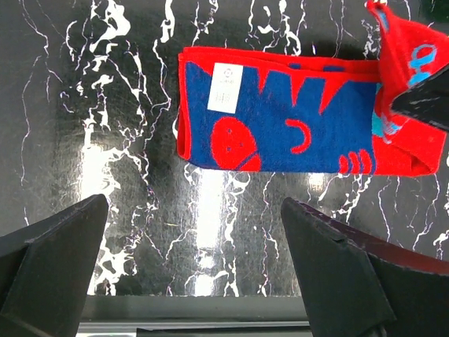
1. Looking down the gripper's axis, how far ahead of the tips is the white label at <227, 74>?
The white label at <227, 74>: 19.8 centimetres.
2. If I wanted my jaws lined up with the white label at <227, 74>, how far would I slide sideways?
Around 3.1 centimetres right.
